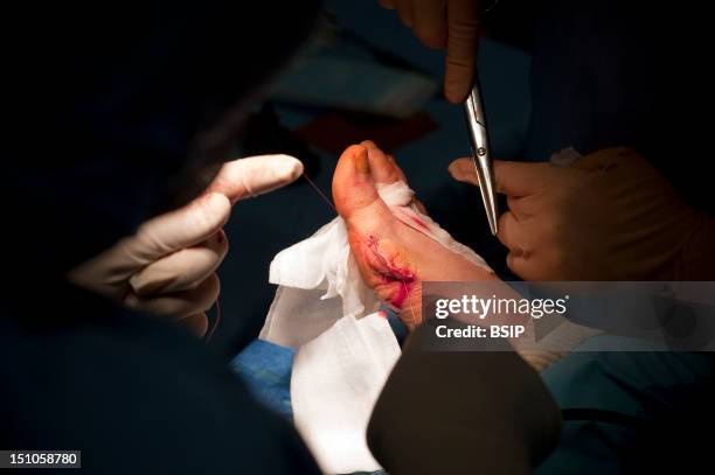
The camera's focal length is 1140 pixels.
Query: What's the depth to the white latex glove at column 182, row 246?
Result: About 0.66 m
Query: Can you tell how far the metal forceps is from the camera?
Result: About 0.70 m
